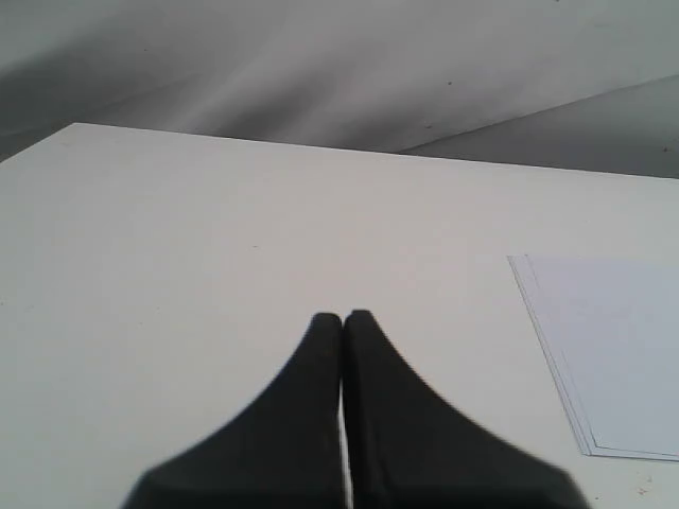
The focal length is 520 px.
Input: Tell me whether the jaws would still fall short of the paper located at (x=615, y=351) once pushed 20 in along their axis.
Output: no
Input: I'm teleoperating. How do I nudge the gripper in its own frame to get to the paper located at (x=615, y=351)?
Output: 0.203 m right, 0.147 m down, 0.232 m forward
